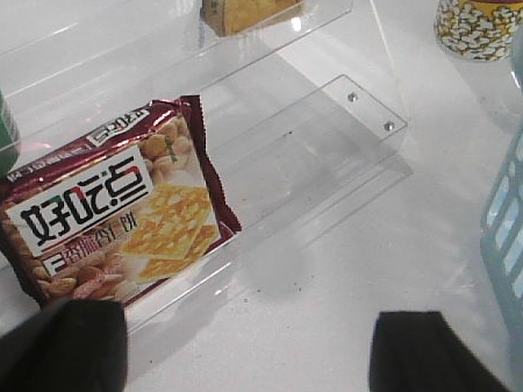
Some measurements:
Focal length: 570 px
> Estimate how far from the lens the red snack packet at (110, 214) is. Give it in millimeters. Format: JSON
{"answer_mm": 340}
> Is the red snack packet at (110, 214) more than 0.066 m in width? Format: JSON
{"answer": true}
